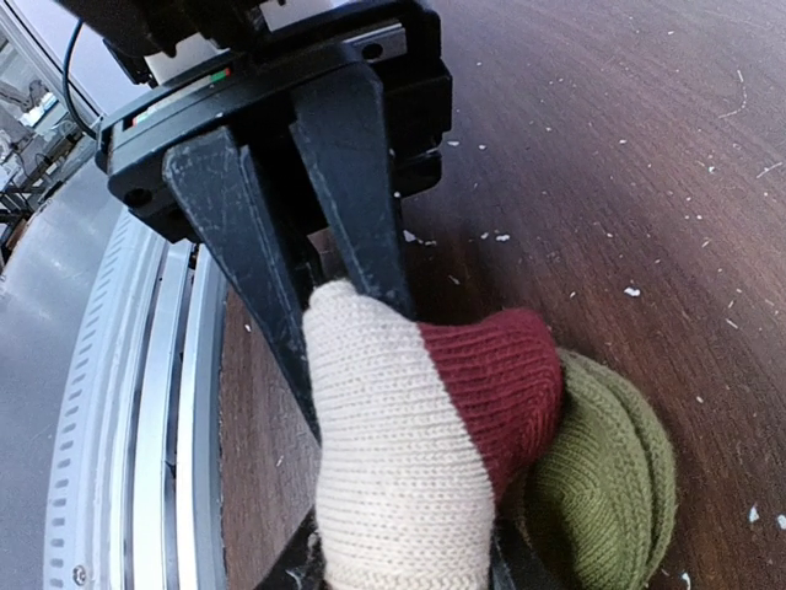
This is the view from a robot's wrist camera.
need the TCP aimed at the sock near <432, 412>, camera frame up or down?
Move up in the image.

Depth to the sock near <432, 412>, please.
The camera is 2.6 inches from the sock near <432, 412>.

